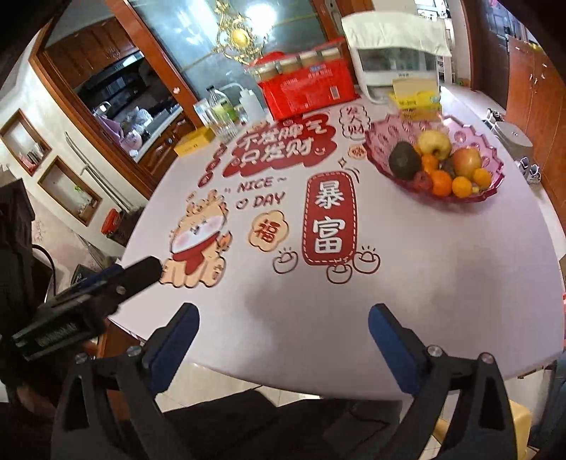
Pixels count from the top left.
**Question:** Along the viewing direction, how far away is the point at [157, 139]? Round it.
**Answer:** It's roughly 1.42 m from the lens.

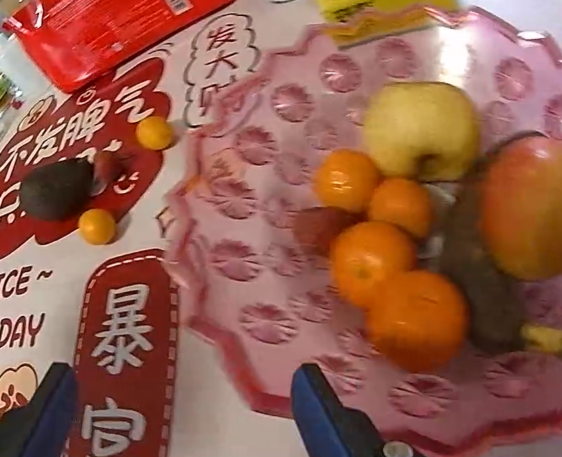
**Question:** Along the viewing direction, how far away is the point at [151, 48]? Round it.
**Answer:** It's roughly 0.50 m from the lens.

